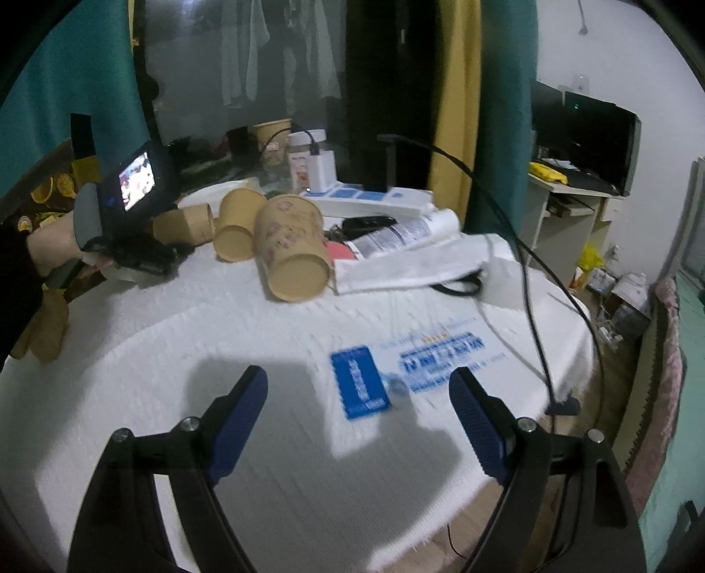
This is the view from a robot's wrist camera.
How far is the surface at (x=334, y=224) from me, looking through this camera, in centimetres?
37.5 cm
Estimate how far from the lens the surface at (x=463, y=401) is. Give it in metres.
0.095 m
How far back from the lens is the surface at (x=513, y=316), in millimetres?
218 mm
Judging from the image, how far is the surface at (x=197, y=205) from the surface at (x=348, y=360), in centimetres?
37.1 cm
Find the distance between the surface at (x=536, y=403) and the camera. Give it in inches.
6.1 in
